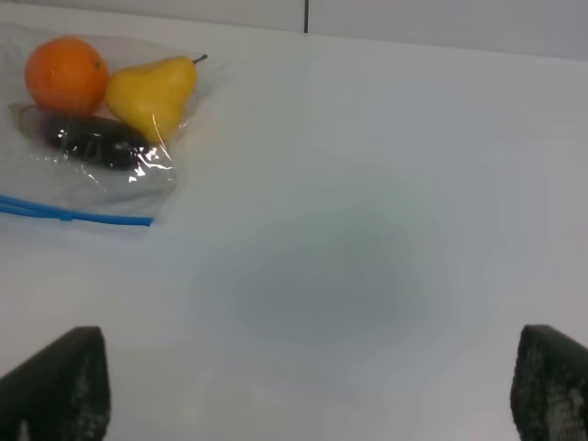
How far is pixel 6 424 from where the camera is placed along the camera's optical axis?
3.25 inches

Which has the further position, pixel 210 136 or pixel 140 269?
pixel 210 136

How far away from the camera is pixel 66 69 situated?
51.0 cm

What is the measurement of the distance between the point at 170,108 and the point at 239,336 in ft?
0.743

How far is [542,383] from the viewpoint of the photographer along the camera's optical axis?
0.350 ft

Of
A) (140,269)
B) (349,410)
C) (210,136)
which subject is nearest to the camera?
(349,410)

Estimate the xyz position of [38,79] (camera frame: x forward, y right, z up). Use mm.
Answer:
(521, -237, 131)

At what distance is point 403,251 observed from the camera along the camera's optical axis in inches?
18.48

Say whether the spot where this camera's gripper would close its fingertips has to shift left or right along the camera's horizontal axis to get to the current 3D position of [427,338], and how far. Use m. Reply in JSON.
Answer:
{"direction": "right", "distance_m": 0.095}

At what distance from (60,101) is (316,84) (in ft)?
0.861

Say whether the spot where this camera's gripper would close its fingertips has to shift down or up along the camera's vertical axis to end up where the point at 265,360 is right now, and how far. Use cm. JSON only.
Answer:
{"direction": "down", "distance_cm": 7.0}

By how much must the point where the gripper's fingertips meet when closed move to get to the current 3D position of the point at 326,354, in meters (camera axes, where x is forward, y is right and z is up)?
(0.287, 0.020, -0.066)

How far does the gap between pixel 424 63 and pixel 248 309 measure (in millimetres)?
378

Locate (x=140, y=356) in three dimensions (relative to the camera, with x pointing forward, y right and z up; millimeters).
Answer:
(407, -113, -97)

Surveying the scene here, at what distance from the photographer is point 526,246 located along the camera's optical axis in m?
0.473

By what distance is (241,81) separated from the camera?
623 millimetres

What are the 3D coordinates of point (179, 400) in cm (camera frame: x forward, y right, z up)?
(38.5, -7.9, -12.2)

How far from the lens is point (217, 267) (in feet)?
1.499

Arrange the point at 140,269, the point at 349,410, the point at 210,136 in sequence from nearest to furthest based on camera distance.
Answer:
the point at 349,410, the point at 140,269, the point at 210,136

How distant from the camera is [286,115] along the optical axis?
0.586 meters

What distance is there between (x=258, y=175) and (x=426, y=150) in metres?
0.168

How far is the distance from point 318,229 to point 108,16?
428mm

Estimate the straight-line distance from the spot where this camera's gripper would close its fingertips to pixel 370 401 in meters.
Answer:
0.284

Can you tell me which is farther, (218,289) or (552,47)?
(552,47)

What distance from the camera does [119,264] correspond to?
1.514 ft

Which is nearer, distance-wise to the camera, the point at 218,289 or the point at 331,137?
the point at 218,289

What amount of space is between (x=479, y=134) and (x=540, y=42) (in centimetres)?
17.8
